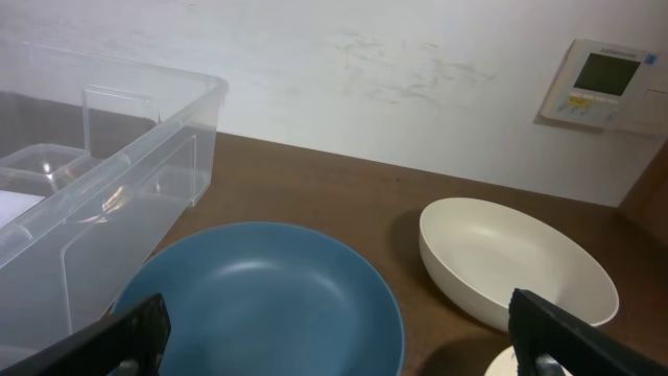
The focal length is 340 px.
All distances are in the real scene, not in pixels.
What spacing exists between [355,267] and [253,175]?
0.840 ft

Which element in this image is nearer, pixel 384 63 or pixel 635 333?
pixel 635 333

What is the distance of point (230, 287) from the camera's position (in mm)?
315

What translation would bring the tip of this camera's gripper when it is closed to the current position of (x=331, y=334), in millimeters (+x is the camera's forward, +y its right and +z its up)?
(195, 1, -92)

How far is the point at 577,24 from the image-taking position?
0.510 m

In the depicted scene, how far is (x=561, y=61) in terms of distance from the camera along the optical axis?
1.753 ft

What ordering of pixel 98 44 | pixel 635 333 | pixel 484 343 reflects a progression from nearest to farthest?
pixel 484 343, pixel 635 333, pixel 98 44

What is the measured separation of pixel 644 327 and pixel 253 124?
1.991 ft

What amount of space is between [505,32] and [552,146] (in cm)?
22.4

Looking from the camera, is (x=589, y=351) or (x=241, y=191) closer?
(x=589, y=351)

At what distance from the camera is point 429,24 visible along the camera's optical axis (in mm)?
523

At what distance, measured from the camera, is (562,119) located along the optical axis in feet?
1.863

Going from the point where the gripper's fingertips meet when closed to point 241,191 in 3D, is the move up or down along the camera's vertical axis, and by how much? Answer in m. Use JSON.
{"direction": "up", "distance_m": 0.029}

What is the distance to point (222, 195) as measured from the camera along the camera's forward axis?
1.457 feet

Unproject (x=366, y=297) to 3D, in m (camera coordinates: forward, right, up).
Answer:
(0.295, 0.031, -0.096)

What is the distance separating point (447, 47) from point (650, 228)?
0.468 meters

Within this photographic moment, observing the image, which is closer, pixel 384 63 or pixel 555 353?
pixel 555 353

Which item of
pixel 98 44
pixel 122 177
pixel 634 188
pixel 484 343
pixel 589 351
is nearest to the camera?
pixel 589 351

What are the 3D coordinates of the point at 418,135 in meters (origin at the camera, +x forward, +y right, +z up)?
(0.609, 0.156, 0.093)

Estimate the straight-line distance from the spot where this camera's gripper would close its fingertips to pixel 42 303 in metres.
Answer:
0.205

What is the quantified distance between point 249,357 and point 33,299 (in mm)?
144

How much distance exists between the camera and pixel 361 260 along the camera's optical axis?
0.305 m

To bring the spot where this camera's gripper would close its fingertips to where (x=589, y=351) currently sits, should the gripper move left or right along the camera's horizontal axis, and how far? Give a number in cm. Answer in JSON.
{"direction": "right", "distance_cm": 4.9}

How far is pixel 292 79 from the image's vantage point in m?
0.578

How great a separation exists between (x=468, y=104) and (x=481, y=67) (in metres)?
0.063

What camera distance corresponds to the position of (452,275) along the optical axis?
0.310 m

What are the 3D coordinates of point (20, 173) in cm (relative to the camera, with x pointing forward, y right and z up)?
(40.3, -37.3, 1.6)
